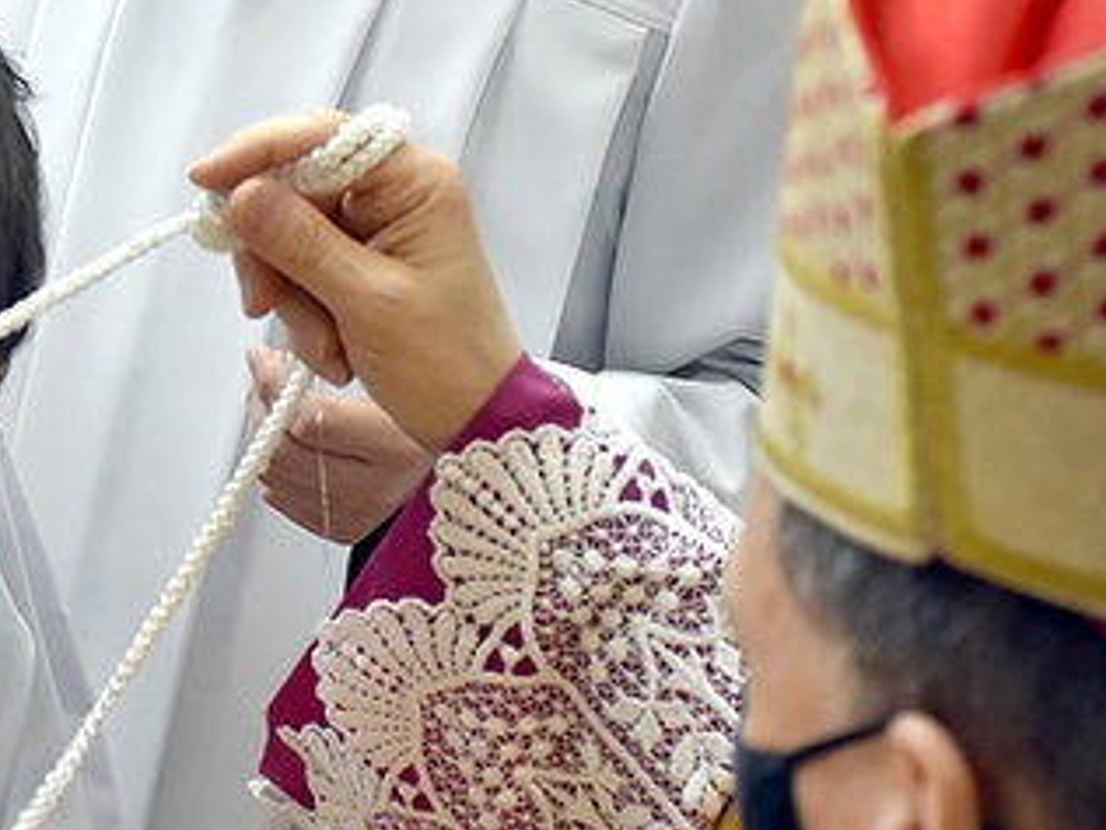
Q1. What is the distance between the camera and the lace sleeve cuff near (537, 712)?
A1. 1.45 m.

